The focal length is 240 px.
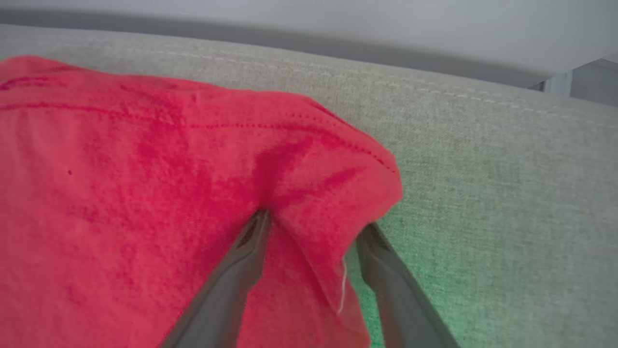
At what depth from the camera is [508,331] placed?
10.5 centimetres

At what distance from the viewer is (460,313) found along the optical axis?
10.7cm

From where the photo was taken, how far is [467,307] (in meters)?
0.108

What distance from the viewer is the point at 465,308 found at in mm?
108
